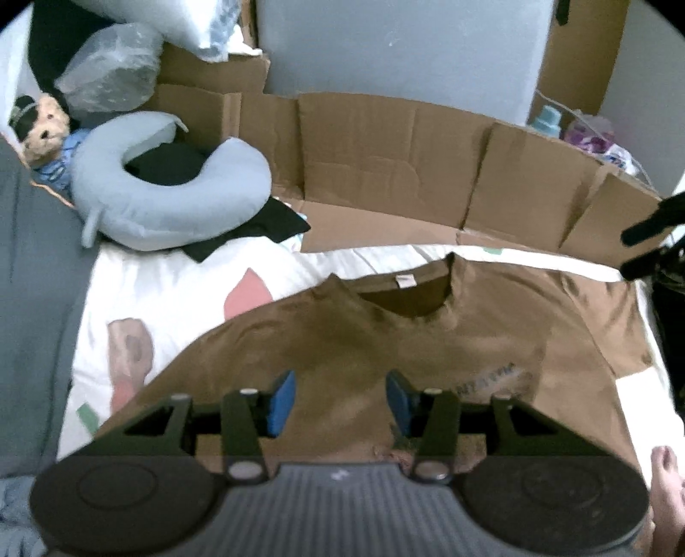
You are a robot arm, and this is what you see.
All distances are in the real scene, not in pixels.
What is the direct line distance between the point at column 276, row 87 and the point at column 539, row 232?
514mm

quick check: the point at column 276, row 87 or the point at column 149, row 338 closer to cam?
The point at column 149, row 338

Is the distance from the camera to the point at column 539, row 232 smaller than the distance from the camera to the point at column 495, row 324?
No

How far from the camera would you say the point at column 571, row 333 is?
377mm

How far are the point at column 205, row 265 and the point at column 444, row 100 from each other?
421mm

